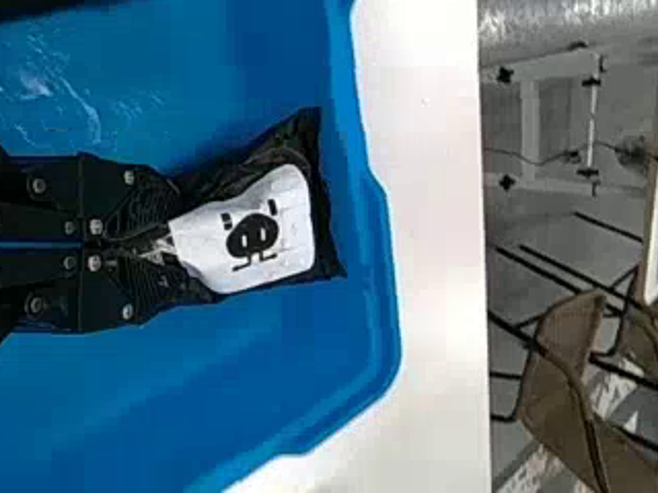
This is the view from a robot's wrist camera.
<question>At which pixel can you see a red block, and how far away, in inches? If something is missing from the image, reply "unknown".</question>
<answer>unknown</answer>
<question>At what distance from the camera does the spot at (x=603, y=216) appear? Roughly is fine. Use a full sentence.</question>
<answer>The depth of the spot at (x=603, y=216) is 95 in.</answer>
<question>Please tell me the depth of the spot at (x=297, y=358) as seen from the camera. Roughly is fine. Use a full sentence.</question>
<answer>The spot at (x=297, y=358) has a depth from the camera of 11 in.</answer>
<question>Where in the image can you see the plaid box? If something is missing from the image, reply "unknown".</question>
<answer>unknown</answer>
